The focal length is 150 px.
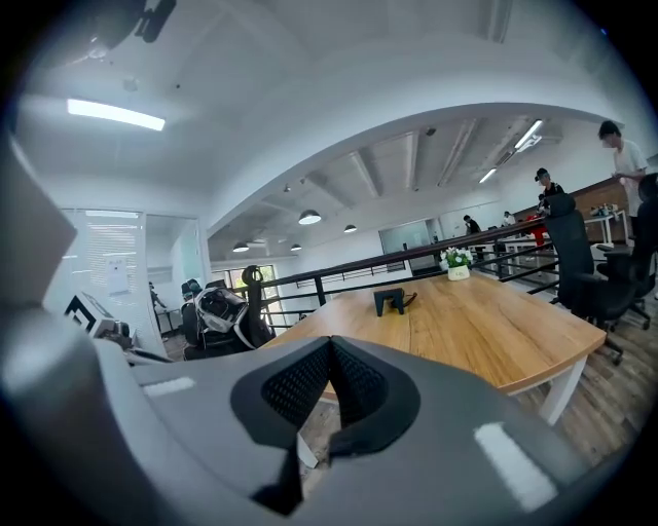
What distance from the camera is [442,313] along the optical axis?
47.2 cm

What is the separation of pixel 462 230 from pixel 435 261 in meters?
1.399

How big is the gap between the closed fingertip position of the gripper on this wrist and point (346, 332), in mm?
497

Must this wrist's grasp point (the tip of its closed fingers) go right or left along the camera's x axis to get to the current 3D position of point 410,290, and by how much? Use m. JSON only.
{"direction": "right", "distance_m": 0.486}

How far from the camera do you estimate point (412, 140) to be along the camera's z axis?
2494mm

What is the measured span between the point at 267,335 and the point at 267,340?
4.7 centimetres

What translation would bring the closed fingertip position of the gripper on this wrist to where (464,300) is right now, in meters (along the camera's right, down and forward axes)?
(0.540, 0.101, 0.395)

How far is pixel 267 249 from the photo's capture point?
5.725 meters

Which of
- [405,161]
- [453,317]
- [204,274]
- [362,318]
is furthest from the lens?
[405,161]

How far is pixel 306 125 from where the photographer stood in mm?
1411

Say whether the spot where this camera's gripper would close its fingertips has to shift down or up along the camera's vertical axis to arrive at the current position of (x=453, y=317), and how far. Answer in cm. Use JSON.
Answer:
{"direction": "down", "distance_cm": 13.1}

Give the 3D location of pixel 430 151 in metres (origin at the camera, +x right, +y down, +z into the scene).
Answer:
(2.336, -2.612, 2.837)

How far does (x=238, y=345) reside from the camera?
104.4 cm

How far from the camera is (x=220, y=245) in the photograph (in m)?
4.801

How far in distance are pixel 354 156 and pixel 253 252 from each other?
4.646 meters

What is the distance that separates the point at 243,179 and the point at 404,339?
2521 millimetres

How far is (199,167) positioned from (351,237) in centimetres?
474.4

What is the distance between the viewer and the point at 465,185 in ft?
12.554

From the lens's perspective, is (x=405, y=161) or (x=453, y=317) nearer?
(x=453, y=317)

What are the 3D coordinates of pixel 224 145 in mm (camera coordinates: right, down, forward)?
(-1446, -1591, 1570)

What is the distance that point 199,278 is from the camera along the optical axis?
225.4 centimetres

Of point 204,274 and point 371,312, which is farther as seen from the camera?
point 204,274

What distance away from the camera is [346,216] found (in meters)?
5.493

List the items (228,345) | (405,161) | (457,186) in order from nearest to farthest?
(228,345), (405,161), (457,186)

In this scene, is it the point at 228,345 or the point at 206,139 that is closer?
the point at 228,345

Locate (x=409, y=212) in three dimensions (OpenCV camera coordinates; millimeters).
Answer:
(2634, -1679, 4758)

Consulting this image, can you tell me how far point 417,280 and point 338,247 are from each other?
479.6 cm
